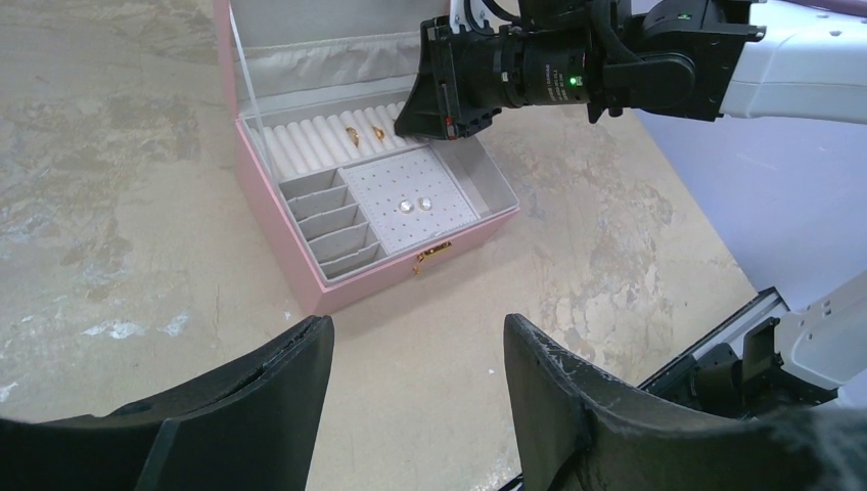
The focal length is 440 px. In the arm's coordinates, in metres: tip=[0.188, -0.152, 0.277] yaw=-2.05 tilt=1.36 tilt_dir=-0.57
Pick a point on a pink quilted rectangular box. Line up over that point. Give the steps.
Pink quilted rectangular box: at (374, 202)
Going straight down, the gripper lands at: (306, 425)
Offset right in the image ≈ 0.023 m
Offset up in the image ≈ 0.181 m
Image right, in the arm's axes = (cos(yaw), sin(yaw)) = (cos(-2.05), sin(-2.05)) = (-0.461, -0.887)
Image up, in the arm's axes = (-sin(yaw), cos(yaw)) = (0.887, -0.461)
Move = offset right × image right + offset up × image up = 0.023 × (-0.461, -0.887) + 0.181 × (0.887, -0.461) = (0.150, -0.104) m
Goal = tip + move = (0.188, -0.152) + (0.150, -0.104) = (0.338, -0.256) m
Length of the move = √(0.150² + (-0.104)²) = 0.183 m
Lined up already (within 0.02 m)? 0.183 ≥ 0.02, so no
